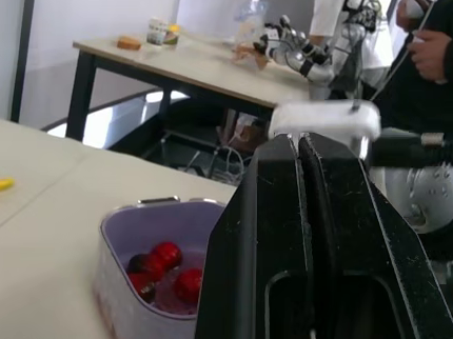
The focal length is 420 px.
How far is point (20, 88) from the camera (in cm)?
119.4
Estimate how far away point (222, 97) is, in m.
1.27
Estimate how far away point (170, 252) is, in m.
0.41
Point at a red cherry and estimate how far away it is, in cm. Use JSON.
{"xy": [188, 283], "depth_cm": 38.6}
